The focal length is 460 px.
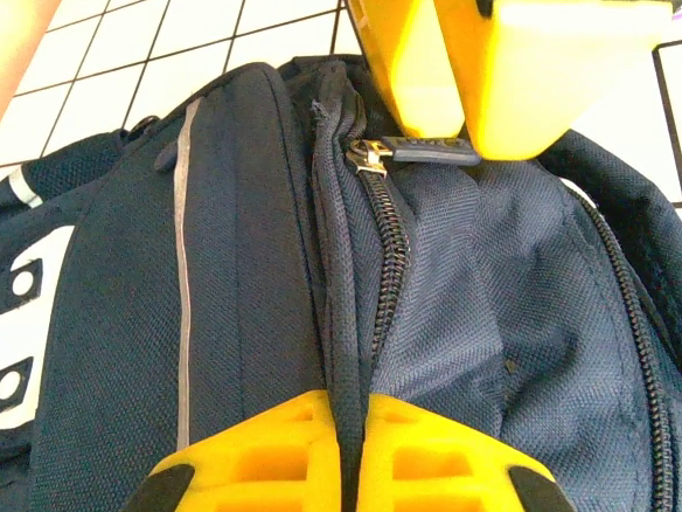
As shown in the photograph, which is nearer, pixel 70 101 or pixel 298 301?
pixel 298 301

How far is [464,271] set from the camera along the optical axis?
103mm

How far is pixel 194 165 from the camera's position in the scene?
0.159 metres

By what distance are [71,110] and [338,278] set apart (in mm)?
478

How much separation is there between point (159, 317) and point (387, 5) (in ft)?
0.404

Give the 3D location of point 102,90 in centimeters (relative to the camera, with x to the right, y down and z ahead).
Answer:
(-23.6, -16.3, 44.8)

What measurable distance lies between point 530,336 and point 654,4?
65 mm

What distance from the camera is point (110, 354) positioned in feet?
0.527

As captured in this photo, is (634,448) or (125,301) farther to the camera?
(125,301)

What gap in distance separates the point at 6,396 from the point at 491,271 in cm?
24.0

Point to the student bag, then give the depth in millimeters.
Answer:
(242, 260), 132 millimeters

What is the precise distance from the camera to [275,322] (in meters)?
0.114

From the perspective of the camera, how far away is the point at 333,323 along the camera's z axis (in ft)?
0.280

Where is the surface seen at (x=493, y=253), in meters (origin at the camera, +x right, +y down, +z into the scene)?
(0.036, -0.001, 0.110)

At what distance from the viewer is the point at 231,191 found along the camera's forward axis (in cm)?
14.5

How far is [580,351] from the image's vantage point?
0.322 feet

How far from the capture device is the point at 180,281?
14.7 cm
